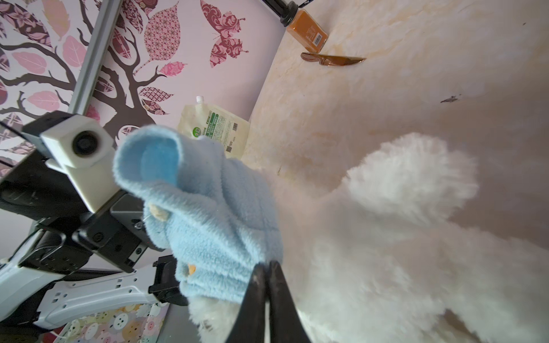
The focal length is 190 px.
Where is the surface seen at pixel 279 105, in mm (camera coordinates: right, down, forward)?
(36, -148, 527)

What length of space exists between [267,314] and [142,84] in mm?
681

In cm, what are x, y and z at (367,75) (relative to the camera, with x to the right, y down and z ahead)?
(16.5, -13.4, 31.6)

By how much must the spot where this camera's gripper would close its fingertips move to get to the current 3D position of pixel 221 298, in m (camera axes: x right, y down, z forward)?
(-0.026, 0.025, 0.020)

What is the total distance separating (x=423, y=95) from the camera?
0.23 m

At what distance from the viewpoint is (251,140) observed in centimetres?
60.5

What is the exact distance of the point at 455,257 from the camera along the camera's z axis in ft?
0.53

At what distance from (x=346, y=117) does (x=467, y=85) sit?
143mm

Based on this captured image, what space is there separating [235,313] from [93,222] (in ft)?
0.49

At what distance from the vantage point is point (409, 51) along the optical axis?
269 millimetres

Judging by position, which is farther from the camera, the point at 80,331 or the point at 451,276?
the point at 80,331

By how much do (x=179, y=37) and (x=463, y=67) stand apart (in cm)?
66.3

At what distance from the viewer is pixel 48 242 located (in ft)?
0.77

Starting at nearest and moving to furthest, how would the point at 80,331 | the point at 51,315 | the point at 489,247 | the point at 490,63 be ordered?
the point at 489,247 < the point at 490,63 < the point at 51,315 < the point at 80,331

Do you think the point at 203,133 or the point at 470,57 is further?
the point at 203,133

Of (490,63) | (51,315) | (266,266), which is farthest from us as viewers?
(51,315)

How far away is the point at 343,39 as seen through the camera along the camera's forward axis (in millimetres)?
393

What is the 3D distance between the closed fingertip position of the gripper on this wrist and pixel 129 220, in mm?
152

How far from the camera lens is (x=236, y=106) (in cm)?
70.8

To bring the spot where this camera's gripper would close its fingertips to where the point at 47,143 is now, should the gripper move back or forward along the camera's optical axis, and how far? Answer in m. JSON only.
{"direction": "forward", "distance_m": 0.050}

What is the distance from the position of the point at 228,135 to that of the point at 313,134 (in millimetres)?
309

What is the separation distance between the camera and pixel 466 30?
219 millimetres

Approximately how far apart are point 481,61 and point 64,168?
0.41 metres

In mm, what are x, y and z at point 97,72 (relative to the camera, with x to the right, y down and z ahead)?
(-445, -222, 507)

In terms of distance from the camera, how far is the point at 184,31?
23.21 inches

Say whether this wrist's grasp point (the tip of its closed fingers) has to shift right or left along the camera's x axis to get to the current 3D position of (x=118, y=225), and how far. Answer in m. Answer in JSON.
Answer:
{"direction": "left", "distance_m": 0.139}

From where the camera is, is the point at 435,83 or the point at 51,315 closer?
the point at 435,83
